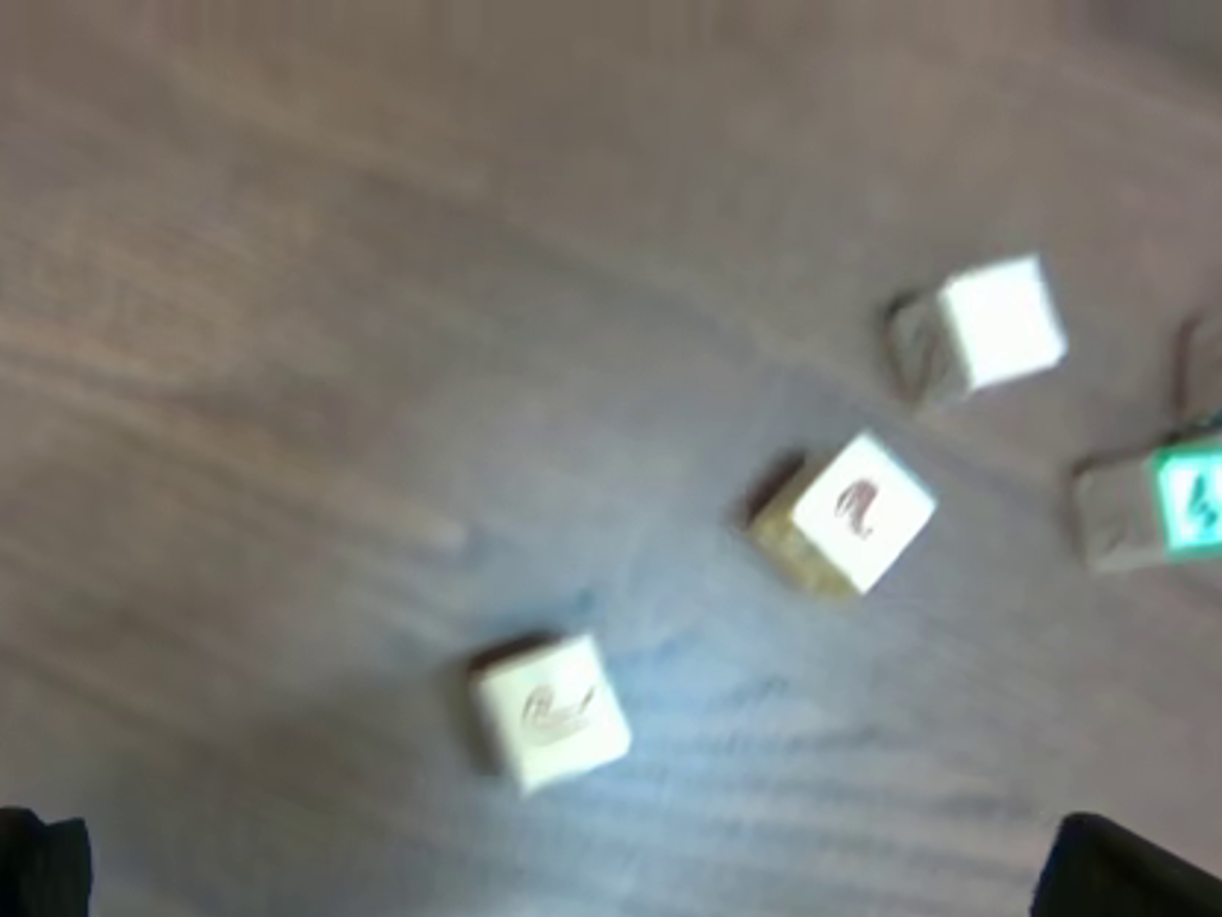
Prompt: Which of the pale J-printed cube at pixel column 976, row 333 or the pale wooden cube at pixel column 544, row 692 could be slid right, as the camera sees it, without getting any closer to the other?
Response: the pale J-printed cube

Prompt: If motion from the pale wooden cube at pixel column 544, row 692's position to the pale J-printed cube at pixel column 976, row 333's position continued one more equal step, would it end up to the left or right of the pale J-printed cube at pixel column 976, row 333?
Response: right

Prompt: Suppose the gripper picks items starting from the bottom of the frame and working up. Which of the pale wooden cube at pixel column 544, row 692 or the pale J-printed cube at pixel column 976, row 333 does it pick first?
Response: the pale wooden cube

